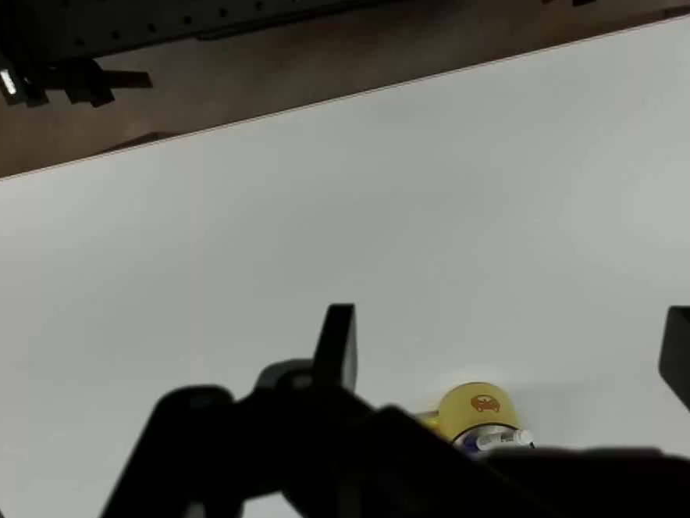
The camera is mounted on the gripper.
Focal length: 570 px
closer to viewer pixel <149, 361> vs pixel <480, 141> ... Pixel <480, 141>.
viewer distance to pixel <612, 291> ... 58.6 centimeters.
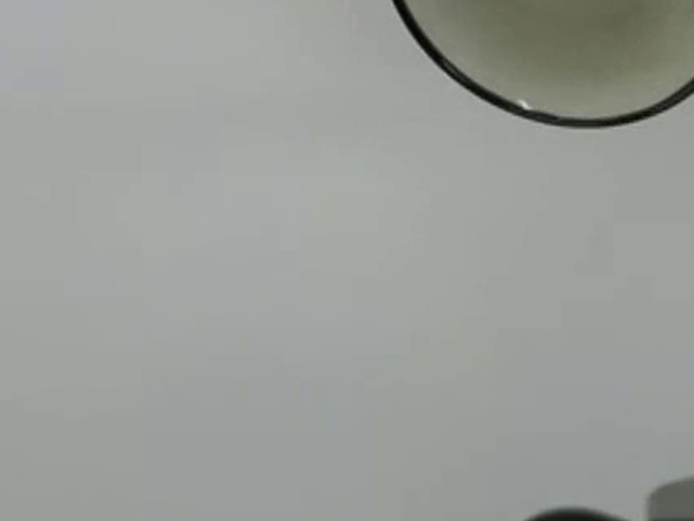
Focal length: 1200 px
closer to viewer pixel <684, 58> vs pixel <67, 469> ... Pixel <684, 58>.
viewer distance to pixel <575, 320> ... 52.3 centimeters.
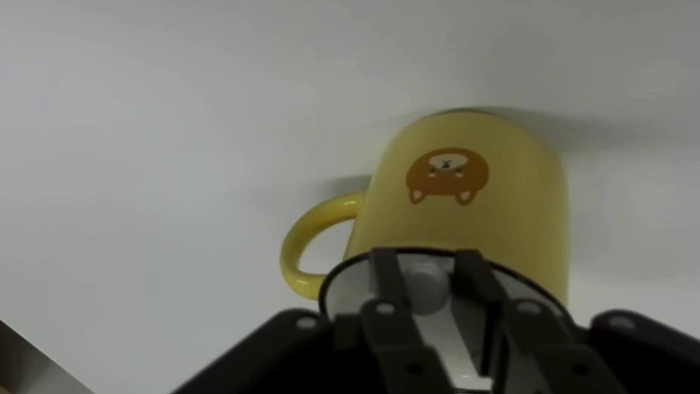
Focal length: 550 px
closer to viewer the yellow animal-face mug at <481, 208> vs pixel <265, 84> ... The yellow animal-face mug at <481, 208>.
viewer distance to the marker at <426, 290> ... 16.2 centimeters.
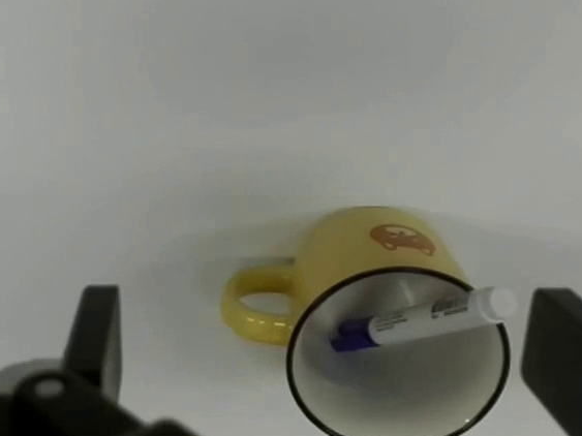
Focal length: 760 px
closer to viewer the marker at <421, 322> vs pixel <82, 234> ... The marker at <421, 322>.
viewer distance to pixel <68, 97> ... 38.0 centimeters.
